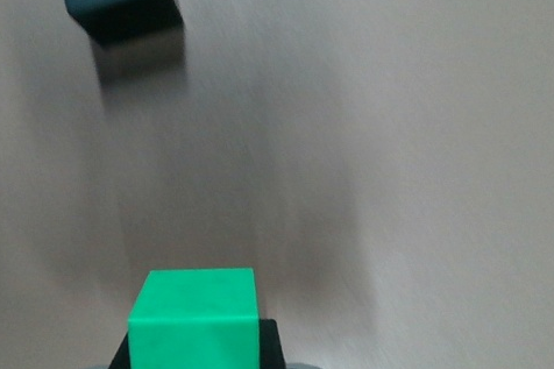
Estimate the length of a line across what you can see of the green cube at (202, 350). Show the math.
True size: about 3.3 cm
Edge pixels: (131, 353), (259, 349)
Apparent size = sqrt((259 - 131)^2 + (353 - 349)^2) = 128 px
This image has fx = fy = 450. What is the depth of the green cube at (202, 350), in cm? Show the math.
Depth = focal length * true size / apparent size = 450 * 3.3 / 128 = 11.6 cm
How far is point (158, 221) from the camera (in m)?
0.176
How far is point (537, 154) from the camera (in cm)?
16.7
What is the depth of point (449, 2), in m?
0.171
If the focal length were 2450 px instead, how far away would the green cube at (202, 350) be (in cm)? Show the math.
Depth = focal length * true size / apparent size = 2450 * 3.3 / 128 = 63.2 cm
